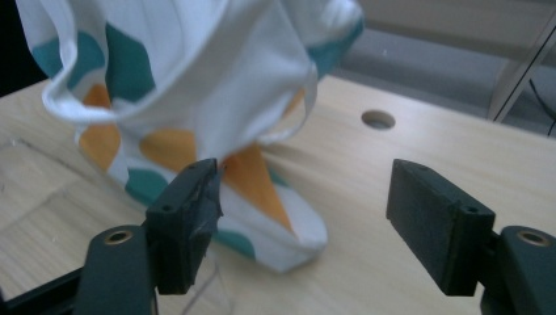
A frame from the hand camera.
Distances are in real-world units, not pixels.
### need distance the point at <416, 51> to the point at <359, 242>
~77.9 inches

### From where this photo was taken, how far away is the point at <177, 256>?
~2.7 inches

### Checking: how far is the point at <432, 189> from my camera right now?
~3.0 inches

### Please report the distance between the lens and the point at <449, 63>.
~69.5 inches

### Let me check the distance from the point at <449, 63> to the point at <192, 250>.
~83.1 inches

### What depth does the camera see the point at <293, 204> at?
~11.1 inches

